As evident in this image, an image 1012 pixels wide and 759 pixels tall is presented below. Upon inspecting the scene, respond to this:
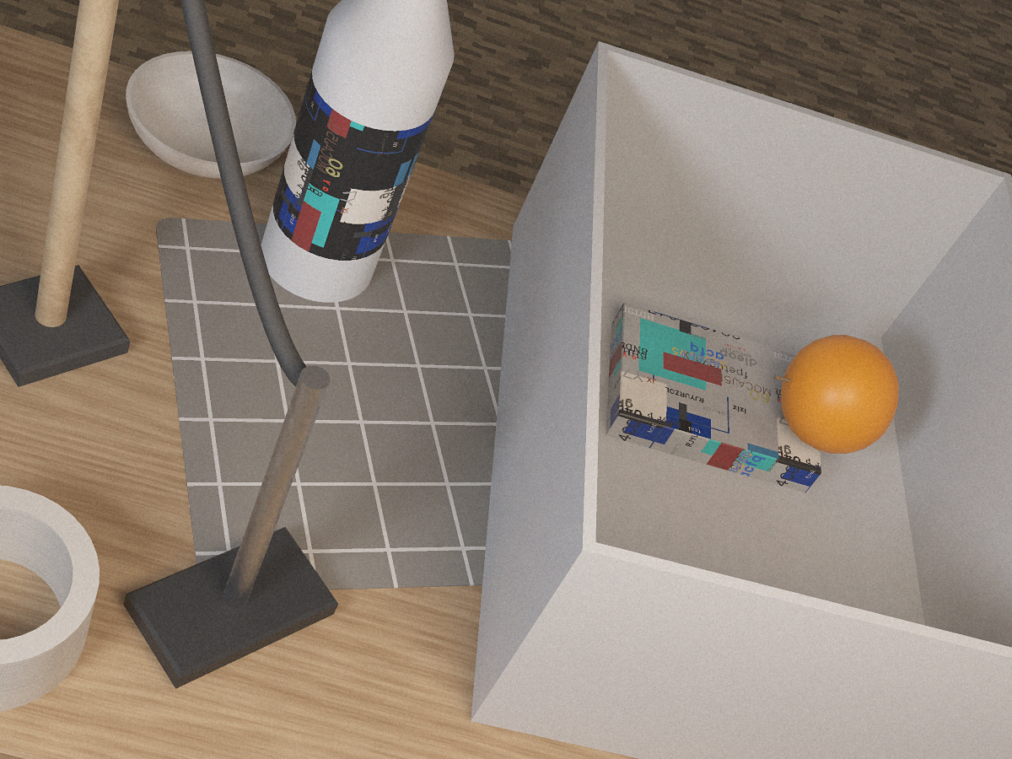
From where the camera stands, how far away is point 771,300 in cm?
110.7

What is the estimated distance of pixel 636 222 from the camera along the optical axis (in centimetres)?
105.8

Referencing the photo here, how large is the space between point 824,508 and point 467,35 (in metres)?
1.768

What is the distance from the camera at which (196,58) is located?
0.646 metres

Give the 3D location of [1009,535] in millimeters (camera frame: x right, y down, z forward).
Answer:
(299, 93, 889)

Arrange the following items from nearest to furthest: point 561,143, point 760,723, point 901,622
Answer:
point 901,622
point 760,723
point 561,143

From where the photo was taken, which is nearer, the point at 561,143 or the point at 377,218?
the point at 377,218

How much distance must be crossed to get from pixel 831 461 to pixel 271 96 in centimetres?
46.3

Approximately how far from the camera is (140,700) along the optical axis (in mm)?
755

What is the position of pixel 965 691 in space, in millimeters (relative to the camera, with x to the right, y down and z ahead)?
(232, 158, 755)

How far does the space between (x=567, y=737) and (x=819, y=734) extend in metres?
0.135

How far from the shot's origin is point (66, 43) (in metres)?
2.252

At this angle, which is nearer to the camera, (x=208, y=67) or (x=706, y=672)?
(x=208, y=67)

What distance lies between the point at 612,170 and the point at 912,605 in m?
0.351

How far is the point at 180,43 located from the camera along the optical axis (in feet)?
7.670

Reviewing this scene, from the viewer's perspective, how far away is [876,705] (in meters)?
0.770

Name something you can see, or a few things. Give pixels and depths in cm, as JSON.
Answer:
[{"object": "bowl", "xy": [183, 119], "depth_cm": 103.2}]

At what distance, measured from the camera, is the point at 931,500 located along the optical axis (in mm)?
989
